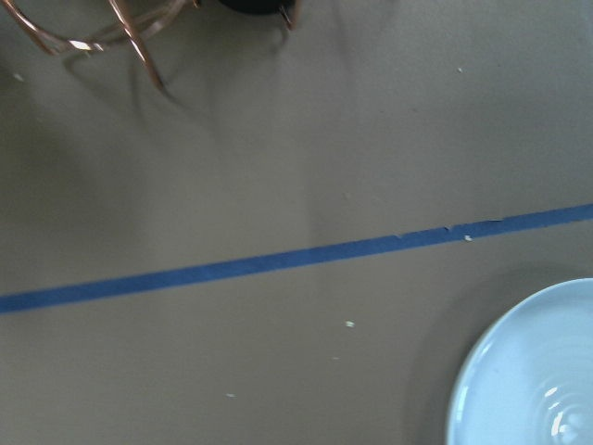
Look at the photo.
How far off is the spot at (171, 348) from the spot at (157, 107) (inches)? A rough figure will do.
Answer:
About 5 inches apart.
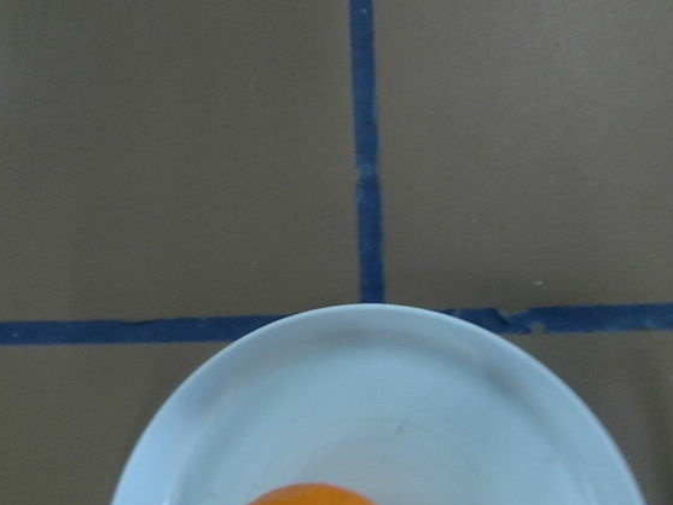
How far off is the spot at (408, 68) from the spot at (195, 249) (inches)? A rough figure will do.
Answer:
About 5 inches apart.
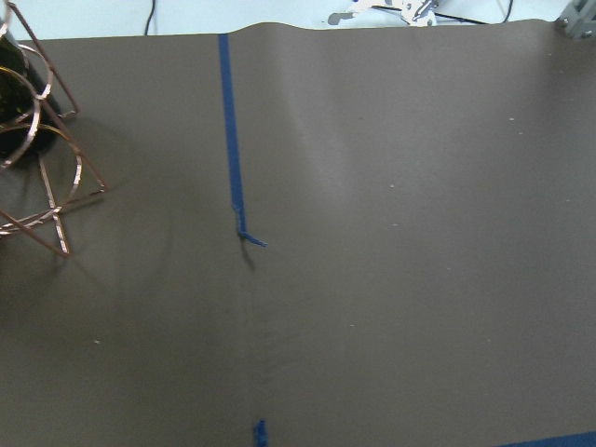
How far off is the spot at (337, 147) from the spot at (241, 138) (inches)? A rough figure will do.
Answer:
About 3 inches apart.
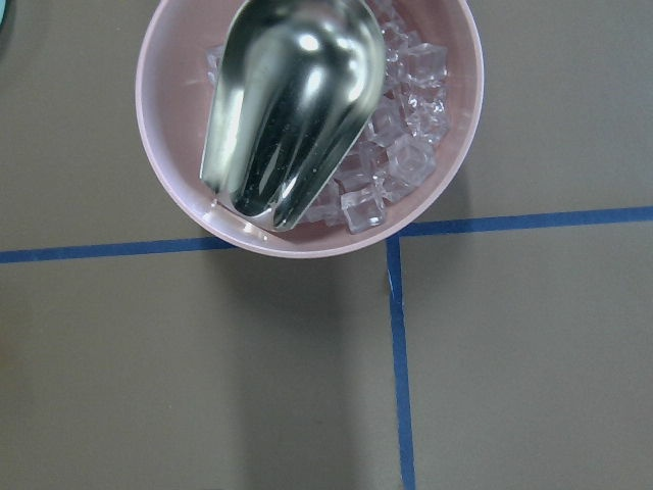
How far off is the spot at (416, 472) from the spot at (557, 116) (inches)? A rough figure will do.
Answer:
About 11 inches apart.
